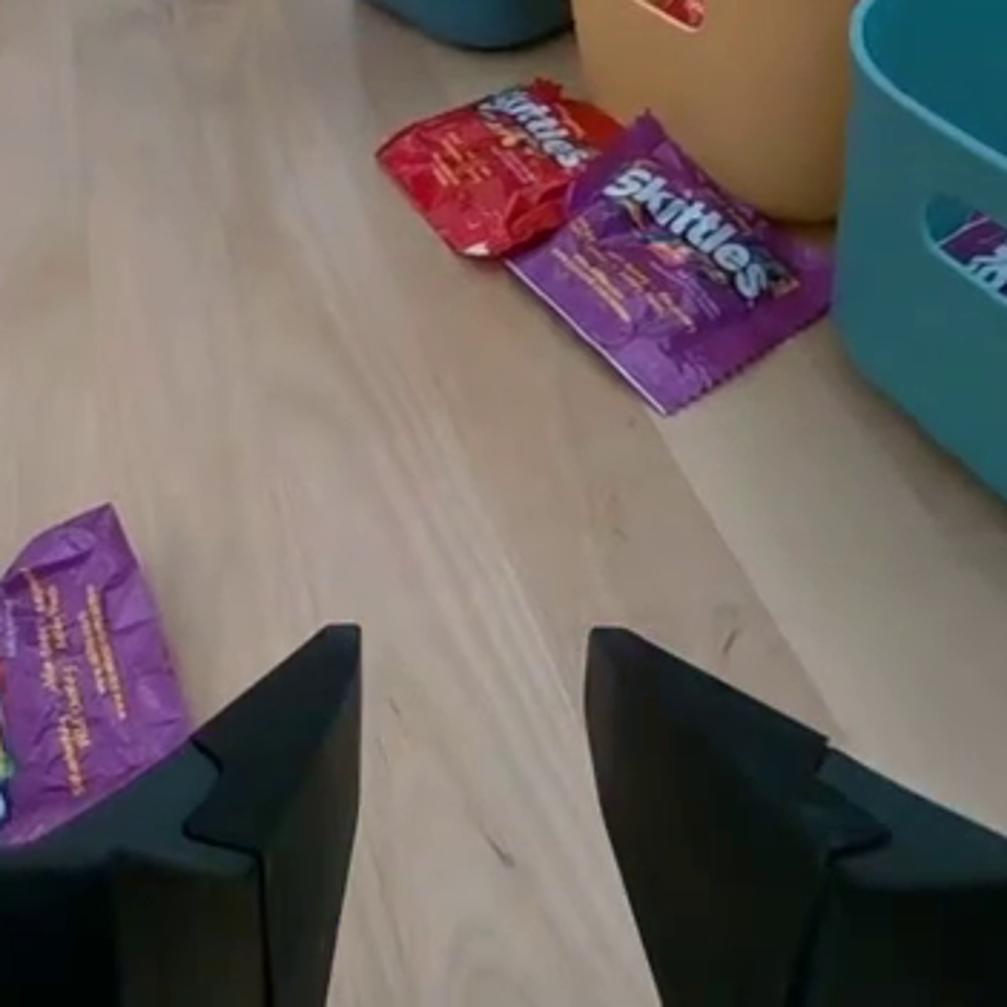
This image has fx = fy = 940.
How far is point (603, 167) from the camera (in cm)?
28.1
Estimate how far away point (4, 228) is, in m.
0.329
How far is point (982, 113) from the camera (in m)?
0.236
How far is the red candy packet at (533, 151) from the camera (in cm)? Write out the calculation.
Actual size ≈ 7.2 cm
Edge pixels: (419, 209), (607, 115)
Apparent size = √((607 − 419)² + (209 − 115)²) = 210 px
Depth = focal length × actual size ÷ apparent size = 940 × 7.2 ÷ 210 = 32.2 cm
